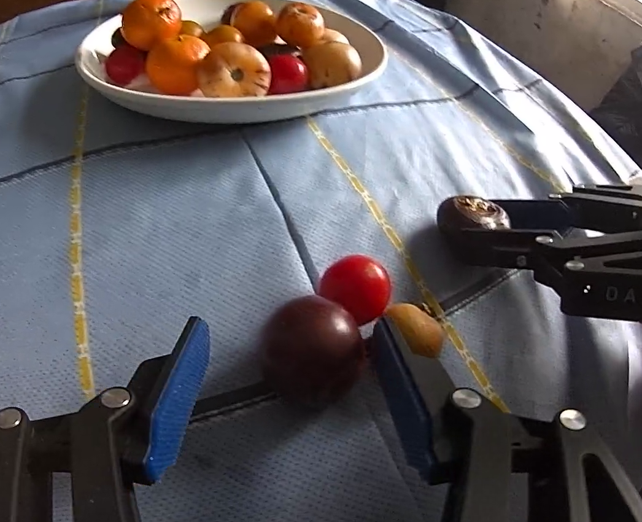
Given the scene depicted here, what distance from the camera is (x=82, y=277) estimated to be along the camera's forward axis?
0.149 metres

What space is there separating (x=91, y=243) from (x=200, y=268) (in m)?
0.059

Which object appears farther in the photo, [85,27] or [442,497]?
[85,27]

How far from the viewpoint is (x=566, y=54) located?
1.069m

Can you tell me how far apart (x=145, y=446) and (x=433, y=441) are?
2.17 inches

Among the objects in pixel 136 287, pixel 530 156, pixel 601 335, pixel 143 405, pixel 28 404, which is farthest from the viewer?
pixel 530 156

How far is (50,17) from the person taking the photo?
1.123 ft

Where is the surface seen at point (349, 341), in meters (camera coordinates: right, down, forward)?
(0.010, 0.026, 0.122)

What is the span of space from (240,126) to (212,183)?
0.059m

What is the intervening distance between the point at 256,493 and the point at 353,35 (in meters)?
0.357

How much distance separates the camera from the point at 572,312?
0.387ft

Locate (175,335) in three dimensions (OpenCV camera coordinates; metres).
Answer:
(-0.059, 0.031, 0.145)

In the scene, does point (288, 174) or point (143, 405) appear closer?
point (143, 405)

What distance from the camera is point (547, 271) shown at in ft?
0.456

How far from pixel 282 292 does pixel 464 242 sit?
92 mm

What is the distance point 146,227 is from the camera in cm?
17.2

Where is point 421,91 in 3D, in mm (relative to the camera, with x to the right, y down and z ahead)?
(96, -155, 317)

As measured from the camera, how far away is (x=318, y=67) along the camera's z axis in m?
0.241

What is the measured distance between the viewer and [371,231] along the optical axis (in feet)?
0.646

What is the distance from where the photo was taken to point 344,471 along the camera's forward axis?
0.122 meters

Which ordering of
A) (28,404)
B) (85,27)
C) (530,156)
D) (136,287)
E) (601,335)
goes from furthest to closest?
(85,27), (530,156), (601,335), (136,287), (28,404)

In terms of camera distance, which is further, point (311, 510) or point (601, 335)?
point (601, 335)

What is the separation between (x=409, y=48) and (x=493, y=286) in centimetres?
31.1
